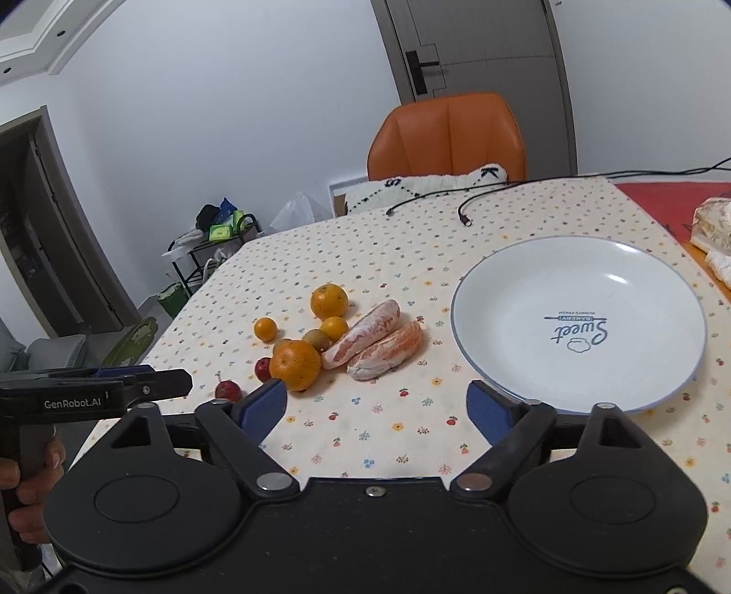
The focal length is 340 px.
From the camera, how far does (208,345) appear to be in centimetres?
37.9

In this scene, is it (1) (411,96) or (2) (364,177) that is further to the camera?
(2) (364,177)

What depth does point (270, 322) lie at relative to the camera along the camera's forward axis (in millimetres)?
349

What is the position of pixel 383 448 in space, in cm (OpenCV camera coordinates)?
(0.5, 9.8, 21.5)

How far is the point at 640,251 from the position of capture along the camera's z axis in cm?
24.3

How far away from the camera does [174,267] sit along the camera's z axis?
79.36 inches

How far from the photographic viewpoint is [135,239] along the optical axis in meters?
2.147

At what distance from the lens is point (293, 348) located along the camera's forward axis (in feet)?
0.890

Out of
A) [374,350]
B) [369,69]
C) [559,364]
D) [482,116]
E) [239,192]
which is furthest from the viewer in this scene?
[239,192]

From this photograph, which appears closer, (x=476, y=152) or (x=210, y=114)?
(x=476, y=152)

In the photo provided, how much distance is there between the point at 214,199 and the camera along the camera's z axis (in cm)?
192.1

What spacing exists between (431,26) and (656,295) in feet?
5.502

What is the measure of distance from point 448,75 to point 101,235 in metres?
2.708

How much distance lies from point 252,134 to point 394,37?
3.063 feet

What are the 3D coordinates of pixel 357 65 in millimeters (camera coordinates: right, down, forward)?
(-92, -1185, 1412)

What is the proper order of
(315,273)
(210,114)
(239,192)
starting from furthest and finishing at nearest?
(239,192) → (210,114) → (315,273)

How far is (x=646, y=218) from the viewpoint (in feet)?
1.138

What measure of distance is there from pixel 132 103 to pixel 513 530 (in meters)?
2.572

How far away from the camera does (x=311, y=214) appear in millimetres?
1679

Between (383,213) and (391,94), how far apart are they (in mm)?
1270

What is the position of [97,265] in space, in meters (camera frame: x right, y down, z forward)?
(-2.249, -0.294, 2.070)

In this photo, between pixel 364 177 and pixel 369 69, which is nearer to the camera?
pixel 369 69

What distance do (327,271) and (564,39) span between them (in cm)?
169.9
